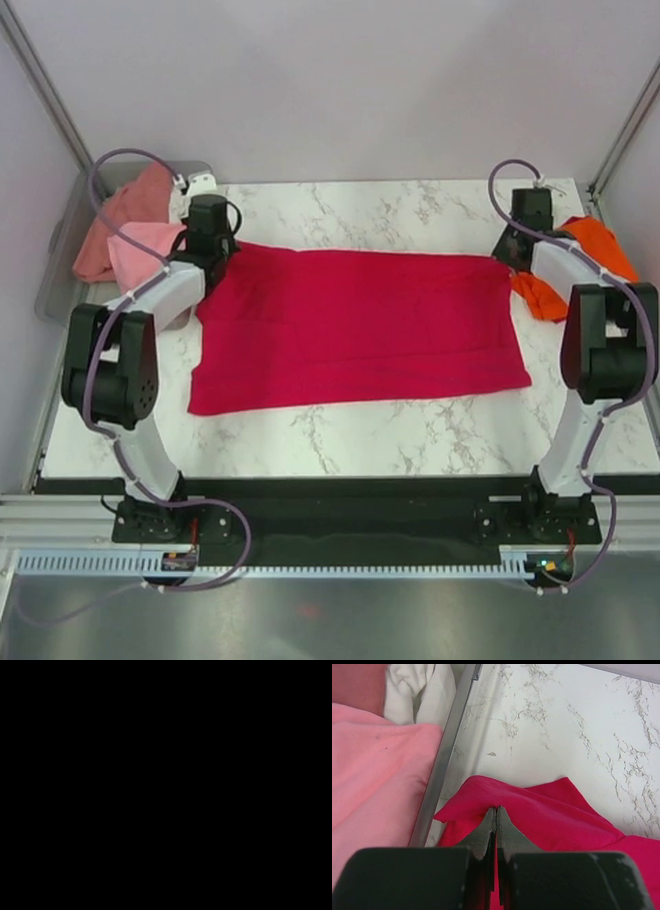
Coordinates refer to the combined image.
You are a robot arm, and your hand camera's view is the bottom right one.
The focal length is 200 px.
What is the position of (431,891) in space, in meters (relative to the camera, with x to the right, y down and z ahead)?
(-0.010, 0.016, 0.030)

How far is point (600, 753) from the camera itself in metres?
0.279

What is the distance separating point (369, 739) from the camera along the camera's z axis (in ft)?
0.577

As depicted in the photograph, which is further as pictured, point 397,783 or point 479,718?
point 479,718

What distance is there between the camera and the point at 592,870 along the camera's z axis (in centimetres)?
3.2

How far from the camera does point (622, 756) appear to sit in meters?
0.281

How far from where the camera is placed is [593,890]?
0.030 metres

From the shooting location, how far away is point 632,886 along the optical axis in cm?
3.0

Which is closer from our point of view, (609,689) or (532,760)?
(532,760)

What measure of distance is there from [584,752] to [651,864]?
0.531 feet

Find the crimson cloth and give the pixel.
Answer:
(537, 812)

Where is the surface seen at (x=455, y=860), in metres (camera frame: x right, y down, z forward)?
(-0.007, 0.012, 0.033)

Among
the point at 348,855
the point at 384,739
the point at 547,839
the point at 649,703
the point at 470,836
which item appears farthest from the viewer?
the point at 649,703

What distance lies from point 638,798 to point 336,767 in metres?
0.351

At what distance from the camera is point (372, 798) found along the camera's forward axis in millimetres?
166

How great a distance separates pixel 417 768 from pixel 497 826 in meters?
0.104

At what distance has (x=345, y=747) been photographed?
0.173 metres

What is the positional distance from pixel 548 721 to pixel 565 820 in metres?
0.141
